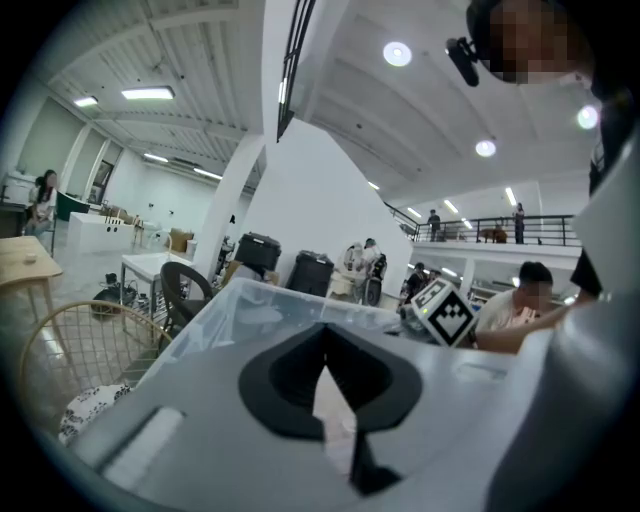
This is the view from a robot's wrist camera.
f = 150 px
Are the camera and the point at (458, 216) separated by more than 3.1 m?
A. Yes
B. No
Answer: A
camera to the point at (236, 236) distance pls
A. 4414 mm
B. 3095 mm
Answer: A
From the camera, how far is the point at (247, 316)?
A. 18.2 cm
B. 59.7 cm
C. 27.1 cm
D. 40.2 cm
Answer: D
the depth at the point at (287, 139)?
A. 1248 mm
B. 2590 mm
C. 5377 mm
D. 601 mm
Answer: B
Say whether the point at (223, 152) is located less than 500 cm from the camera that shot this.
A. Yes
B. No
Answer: A
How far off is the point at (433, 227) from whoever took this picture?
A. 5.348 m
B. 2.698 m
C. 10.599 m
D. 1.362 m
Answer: A
